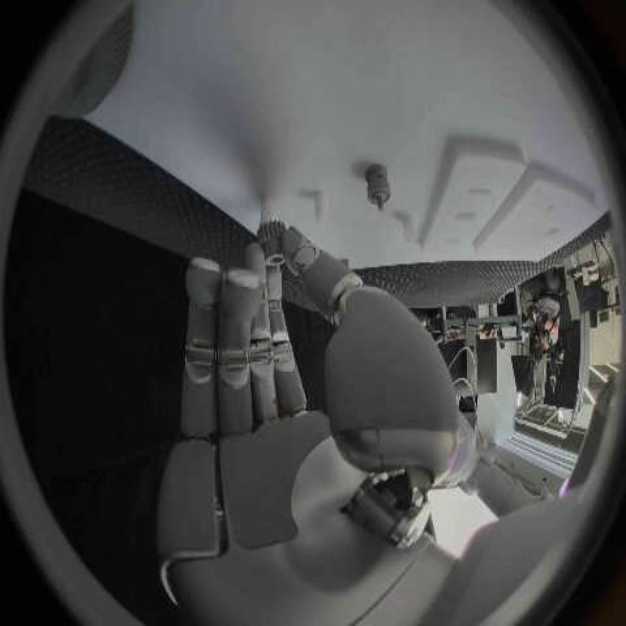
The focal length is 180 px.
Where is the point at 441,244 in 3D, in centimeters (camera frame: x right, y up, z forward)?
(14.4, 5.9, 15.2)

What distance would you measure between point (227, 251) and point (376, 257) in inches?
7.34

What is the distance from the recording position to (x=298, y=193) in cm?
11.4

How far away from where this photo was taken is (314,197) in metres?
0.117

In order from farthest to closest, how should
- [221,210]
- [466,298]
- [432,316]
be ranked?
[432,316] > [466,298] > [221,210]

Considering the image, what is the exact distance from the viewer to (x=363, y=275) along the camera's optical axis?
11.08 inches

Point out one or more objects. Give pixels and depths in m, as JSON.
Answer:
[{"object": "small peg", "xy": [380, 183], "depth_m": 0.087}]

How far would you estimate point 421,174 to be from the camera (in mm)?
83

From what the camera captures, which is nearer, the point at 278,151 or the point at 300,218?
the point at 278,151

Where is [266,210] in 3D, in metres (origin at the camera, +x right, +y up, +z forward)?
(-0.030, 0.059, 0.117)

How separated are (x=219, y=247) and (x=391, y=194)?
187 mm

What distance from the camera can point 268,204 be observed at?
0.397 feet

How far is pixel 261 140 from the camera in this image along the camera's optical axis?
0.073m

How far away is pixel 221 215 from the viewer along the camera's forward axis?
137 millimetres

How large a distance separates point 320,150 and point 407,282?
28.7cm

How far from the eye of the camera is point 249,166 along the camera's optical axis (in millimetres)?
89

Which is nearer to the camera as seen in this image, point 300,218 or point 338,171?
point 338,171
